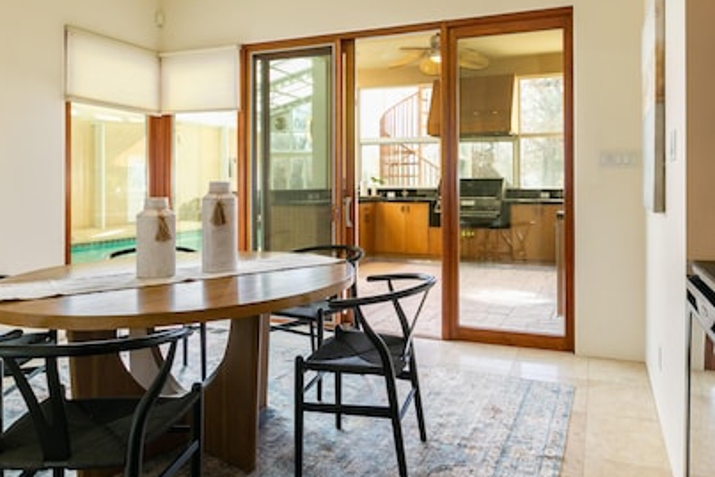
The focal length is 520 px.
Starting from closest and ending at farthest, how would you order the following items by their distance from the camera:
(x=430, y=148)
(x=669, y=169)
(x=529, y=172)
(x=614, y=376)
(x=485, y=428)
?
(x=669, y=169) < (x=485, y=428) < (x=614, y=376) < (x=529, y=172) < (x=430, y=148)

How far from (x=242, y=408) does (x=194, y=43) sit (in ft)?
11.5

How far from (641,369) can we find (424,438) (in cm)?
162

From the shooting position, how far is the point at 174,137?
15.8ft

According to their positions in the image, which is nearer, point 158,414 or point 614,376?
point 158,414

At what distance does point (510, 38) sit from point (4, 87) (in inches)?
136

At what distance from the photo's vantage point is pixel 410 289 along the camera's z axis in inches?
78.2

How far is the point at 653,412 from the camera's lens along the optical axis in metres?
2.57

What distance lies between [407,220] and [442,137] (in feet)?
11.2

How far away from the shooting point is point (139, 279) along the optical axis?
86.1 inches

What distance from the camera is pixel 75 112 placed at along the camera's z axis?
4.20m

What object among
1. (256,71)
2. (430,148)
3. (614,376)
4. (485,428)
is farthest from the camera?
(430,148)

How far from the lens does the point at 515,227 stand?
3.96 meters

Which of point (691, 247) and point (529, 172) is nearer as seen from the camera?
point (691, 247)

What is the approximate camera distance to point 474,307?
4023mm

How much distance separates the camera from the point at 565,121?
335cm

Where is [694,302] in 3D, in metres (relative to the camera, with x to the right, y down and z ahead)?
(1.03, 0.19, 1.54)

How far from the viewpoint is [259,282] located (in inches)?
82.2

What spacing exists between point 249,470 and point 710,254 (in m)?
1.87

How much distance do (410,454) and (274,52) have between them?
3356mm

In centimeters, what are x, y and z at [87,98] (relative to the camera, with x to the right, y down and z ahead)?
(-205, -109, 412)

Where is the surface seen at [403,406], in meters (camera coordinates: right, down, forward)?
(0.19, 0.64, 2.10)

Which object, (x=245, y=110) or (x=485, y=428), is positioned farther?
(x=245, y=110)
